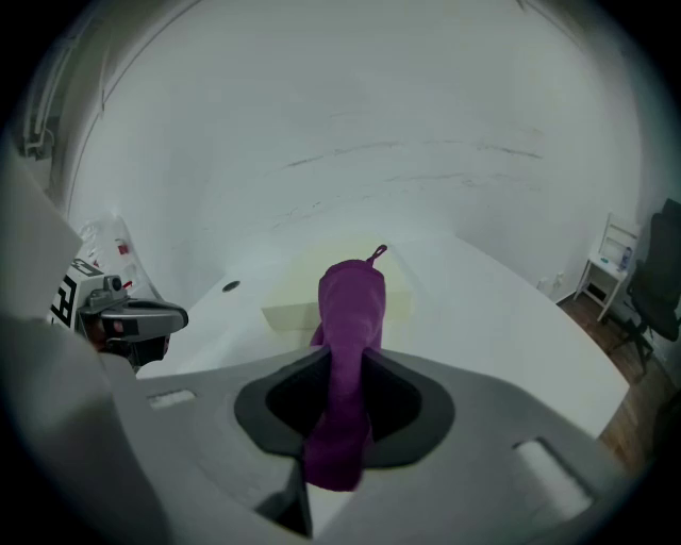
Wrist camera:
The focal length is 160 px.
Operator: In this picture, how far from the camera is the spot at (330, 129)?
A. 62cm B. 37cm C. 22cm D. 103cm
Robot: B
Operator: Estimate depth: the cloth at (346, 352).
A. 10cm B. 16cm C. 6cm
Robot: A
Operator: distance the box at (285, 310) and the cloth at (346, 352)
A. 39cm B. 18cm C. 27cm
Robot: B
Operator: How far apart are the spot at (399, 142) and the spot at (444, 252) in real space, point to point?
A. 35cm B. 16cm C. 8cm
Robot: A
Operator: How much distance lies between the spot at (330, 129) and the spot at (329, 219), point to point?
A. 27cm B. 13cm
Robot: A
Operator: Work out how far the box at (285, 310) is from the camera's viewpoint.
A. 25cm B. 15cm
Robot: A
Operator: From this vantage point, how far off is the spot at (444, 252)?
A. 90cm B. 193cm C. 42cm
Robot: C
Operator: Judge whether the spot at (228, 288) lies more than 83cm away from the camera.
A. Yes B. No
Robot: B
